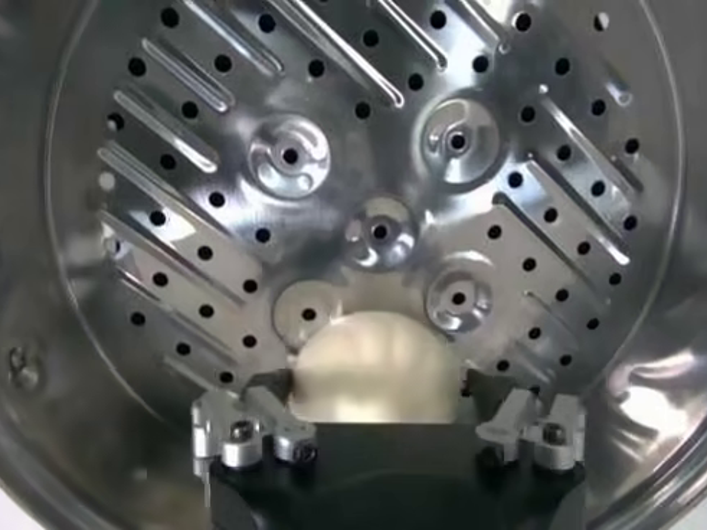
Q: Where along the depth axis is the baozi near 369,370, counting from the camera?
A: 8.9 inches
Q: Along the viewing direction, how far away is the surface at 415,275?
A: 8.8 inches
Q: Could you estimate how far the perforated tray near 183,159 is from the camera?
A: 7.8 inches
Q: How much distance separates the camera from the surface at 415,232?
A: 8.5 inches
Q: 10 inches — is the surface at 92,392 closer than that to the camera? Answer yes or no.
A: yes
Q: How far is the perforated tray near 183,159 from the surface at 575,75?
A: 6.6 inches
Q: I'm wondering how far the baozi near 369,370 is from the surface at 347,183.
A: 3.5 inches
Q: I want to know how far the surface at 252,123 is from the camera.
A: 7.7 inches
